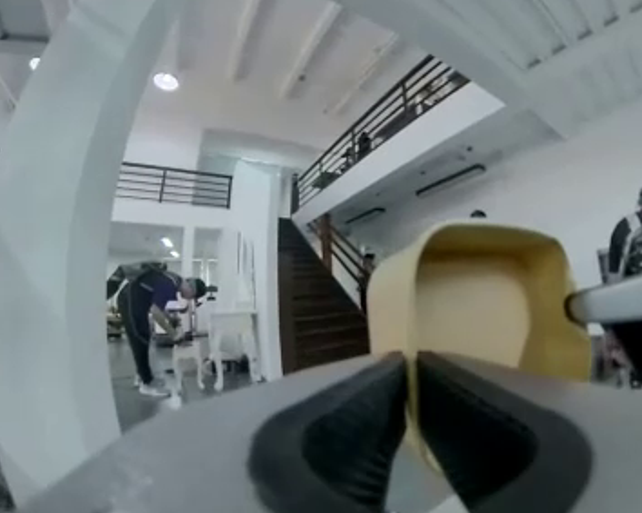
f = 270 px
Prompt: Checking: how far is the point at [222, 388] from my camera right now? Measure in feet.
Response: I'd say 8.5 ft.

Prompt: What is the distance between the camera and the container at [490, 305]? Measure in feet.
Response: Around 0.5 ft.

